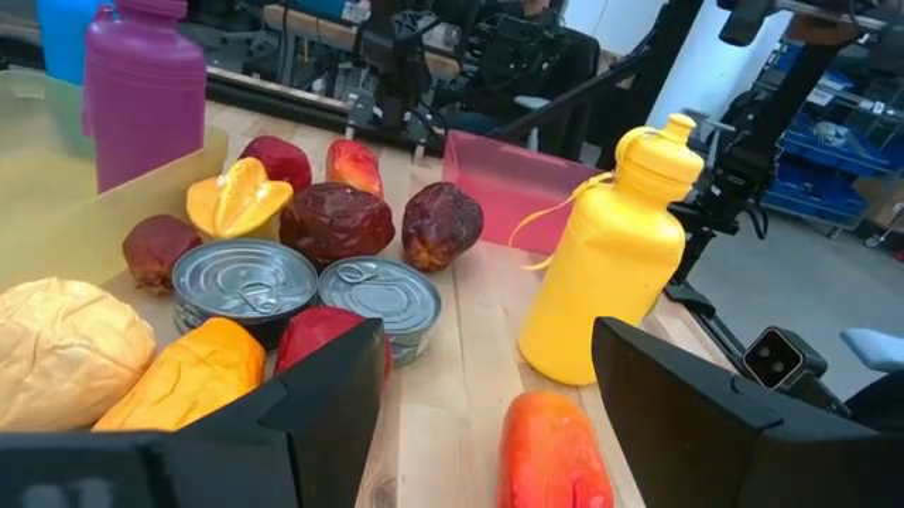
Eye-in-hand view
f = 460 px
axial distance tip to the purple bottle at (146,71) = 0.23 metres
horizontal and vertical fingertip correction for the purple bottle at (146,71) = left by 0.22 metres / up by 0.07 metres
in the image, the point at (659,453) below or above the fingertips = below
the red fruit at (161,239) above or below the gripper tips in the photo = above
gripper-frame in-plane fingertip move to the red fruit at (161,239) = left by 0.20 metres / down by 0.03 metres
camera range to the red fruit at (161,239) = 0.29 metres
